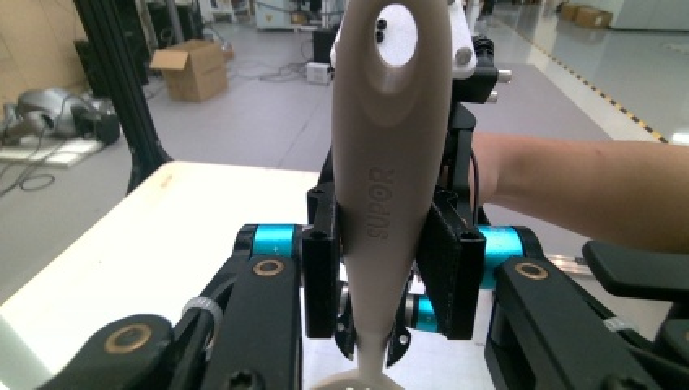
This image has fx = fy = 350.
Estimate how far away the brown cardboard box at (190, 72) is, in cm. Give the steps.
Real size ≈ 46.1 cm
Edges: (166, 80), (223, 62)
Size in pixels = √((223 - 166)² + (80 - 62)²) = 60 px
Depth = focal length · real size / size in pixels = 350 · 46.1 / 60 = 268.9 cm
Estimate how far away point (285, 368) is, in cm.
4.8
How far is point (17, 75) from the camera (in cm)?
229.4
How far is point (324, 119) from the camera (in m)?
2.468
